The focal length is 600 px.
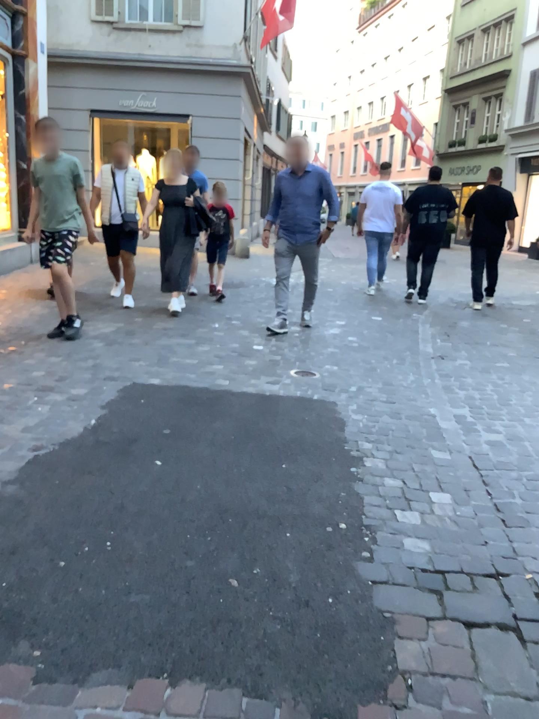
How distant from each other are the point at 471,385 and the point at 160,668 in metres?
3.24

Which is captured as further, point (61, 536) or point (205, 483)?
point (205, 483)

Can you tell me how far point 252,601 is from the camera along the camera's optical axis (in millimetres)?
1794

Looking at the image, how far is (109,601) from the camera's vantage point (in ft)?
5.70

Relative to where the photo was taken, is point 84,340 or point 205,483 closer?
point 205,483

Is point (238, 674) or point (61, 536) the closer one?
point (238, 674)

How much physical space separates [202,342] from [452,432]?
2247mm

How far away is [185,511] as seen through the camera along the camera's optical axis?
7.45 feet

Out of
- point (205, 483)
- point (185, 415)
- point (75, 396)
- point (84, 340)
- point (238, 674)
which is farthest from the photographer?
point (84, 340)

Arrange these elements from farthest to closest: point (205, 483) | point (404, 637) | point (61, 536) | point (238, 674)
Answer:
1. point (205, 483)
2. point (61, 536)
3. point (404, 637)
4. point (238, 674)

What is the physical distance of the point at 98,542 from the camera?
203 cm

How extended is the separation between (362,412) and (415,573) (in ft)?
5.11

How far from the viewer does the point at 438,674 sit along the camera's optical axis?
5.17 feet

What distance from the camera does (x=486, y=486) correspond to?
106 inches

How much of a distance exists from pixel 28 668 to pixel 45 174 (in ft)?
13.4

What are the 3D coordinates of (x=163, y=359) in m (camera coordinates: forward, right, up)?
(4.33, -0.76, -0.06)

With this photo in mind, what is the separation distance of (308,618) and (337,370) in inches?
105

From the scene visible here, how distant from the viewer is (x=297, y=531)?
2201 millimetres

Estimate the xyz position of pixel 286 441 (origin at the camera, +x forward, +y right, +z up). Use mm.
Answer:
(3021, 90, -448)

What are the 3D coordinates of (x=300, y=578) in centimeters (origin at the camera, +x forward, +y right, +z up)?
(192, 10, -72)

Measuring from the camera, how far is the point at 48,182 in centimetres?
473

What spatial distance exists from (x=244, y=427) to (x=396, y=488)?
2.95 ft

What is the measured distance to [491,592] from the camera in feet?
6.35
